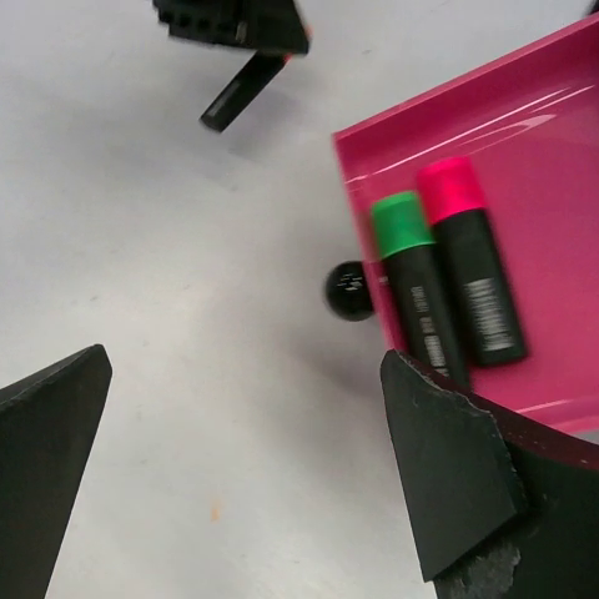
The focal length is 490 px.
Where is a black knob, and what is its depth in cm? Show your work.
Pixel: (348, 300)
Endpoints: (339, 265), (354, 320)
Apparent size = sqrt((354 - 339)**2 + (320 - 265)**2) = 57 px
True size ~ 2.8 cm
Depth = focal length * true size / apparent size = 490 * 2.8 / 57 = 24.1 cm
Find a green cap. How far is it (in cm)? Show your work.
Pixel: (398, 219)
Endpoints: (374, 231), (423, 215)
Apparent size = sqrt((423 - 374)**2 + (231 - 215)**2) = 52 px
True size ~ 2.5 cm
Depth = focal length * true size / apparent size = 490 * 2.5 / 52 = 23.6 cm
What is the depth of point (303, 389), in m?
0.346
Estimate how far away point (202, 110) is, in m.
0.464
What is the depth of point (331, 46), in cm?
45.9
